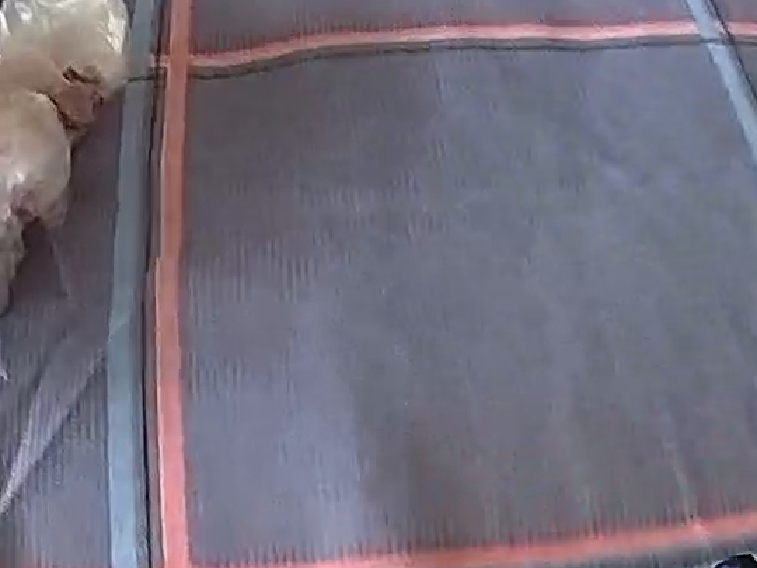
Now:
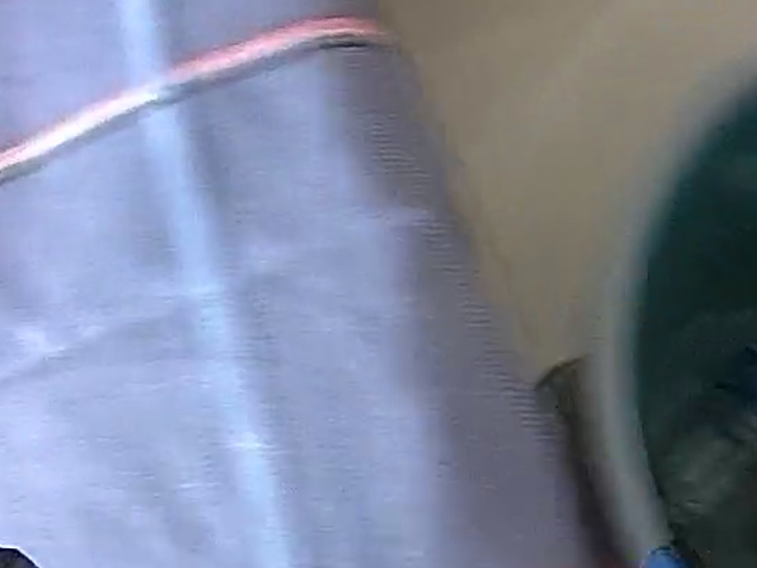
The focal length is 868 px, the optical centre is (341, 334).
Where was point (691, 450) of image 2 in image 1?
out of view
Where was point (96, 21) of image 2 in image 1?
out of view
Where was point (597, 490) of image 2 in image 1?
out of view
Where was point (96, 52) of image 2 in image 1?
out of view
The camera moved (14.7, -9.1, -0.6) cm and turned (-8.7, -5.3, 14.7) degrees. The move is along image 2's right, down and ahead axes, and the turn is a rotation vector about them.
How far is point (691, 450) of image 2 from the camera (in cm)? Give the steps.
Same point in image 1: out of view, so can't triangulate
Depth: about 38.1 cm
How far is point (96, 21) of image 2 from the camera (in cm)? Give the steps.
Same point in image 1: out of view, so can't triangulate
Depth: about 22.4 cm
